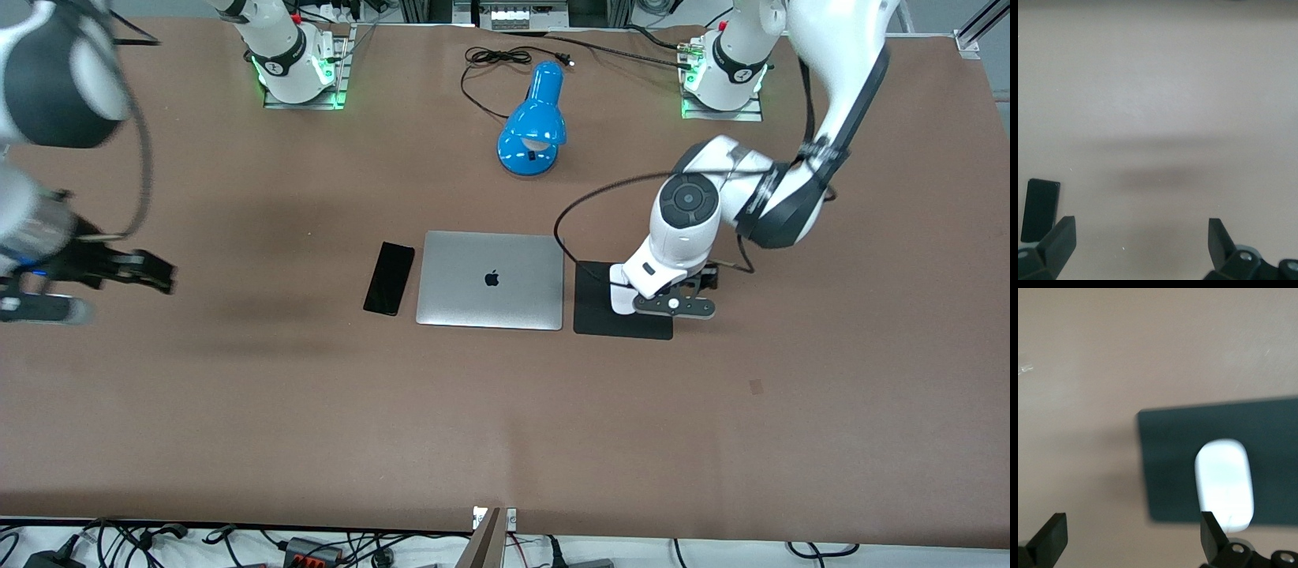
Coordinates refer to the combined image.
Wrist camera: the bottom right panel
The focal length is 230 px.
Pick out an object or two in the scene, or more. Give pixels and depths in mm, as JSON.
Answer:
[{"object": "mouse", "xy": [1224, 483], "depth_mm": 272}]

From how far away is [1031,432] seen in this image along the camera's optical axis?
33.7 cm

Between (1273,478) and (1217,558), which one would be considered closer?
(1217,558)

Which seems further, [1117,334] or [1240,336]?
[1117,334]

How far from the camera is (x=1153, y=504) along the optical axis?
31.5 cm

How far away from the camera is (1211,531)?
12.3 cm

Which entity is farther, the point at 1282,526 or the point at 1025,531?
the point at 1025,531

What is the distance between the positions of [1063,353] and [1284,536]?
375 millimetres

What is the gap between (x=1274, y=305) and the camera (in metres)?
0.248

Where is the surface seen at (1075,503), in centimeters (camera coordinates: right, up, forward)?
(-12.8, -11.7, 34.2)

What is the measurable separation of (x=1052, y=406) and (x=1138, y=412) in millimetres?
132

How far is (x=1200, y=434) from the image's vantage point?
0.287m

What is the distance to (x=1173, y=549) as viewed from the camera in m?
0.321

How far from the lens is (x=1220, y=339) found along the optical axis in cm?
26.4

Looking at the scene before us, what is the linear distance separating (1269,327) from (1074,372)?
245mm

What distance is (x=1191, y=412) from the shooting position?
285 millimetres

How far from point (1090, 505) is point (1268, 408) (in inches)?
10.96

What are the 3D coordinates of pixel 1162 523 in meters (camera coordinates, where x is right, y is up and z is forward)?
(0.007, -0.136, 0.317)
